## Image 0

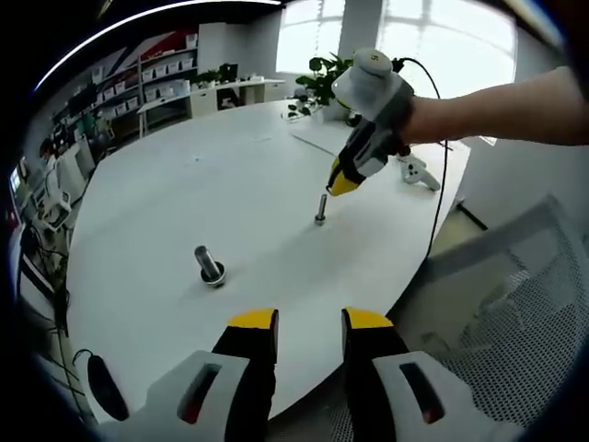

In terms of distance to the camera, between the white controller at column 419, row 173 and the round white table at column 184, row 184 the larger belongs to the white controller.
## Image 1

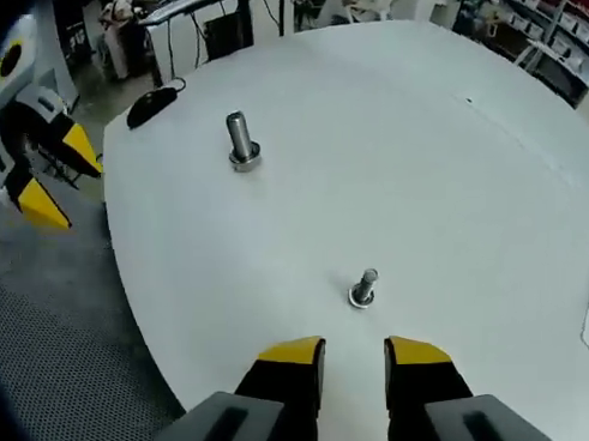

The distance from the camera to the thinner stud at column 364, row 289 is 16.8 centimeters.
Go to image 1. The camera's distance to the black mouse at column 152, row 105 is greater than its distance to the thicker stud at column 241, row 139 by 14.0 centimeters.
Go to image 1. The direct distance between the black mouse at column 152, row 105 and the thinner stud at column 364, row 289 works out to 47.9 centimeters.
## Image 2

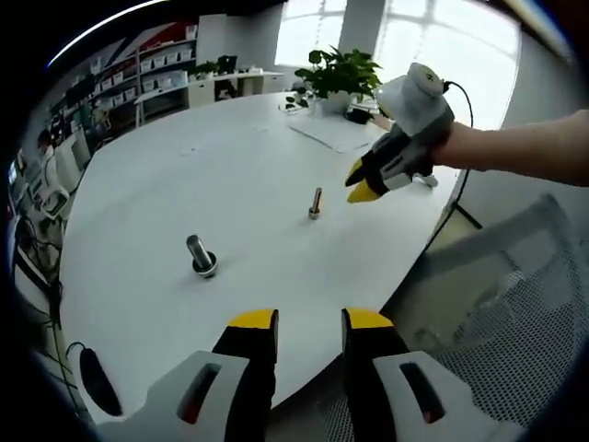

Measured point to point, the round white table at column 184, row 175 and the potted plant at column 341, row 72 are 76.9 centimeters apart.
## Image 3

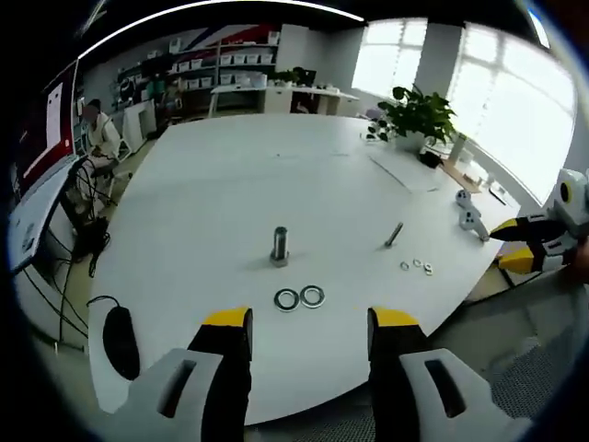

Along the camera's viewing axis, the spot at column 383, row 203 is 46.1 centimeters out.
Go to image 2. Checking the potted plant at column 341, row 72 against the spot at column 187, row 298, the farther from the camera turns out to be the potted plant at column 341, row 72.
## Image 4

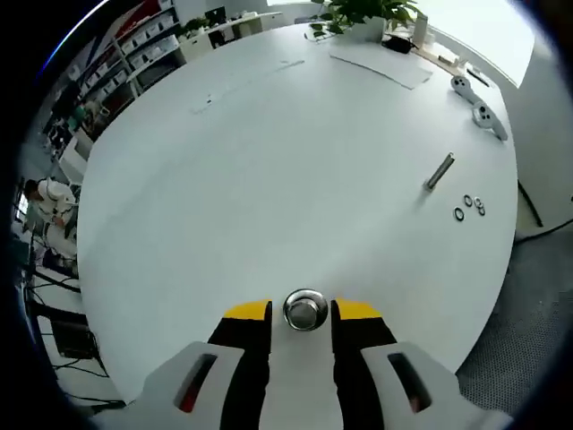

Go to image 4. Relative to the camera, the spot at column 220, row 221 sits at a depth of 19.9 centimeters.
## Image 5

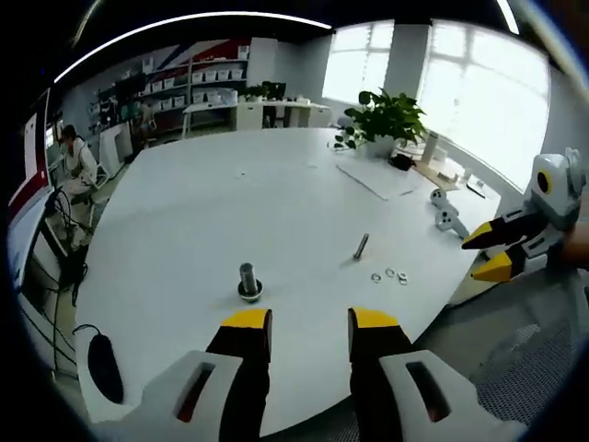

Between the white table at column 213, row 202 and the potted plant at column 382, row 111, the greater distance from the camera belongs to the potted plant.
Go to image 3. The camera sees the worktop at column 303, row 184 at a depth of 47.2 centimeters.
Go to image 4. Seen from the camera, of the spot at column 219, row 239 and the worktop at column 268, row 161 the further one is the worktop at column 268, row 161.
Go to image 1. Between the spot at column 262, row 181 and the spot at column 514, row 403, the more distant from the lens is the spot at column 262, row 181.
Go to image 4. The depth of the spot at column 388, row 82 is 30.0 centimeters.
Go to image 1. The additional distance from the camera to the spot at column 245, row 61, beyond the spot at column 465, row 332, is 30.6 centimeters.
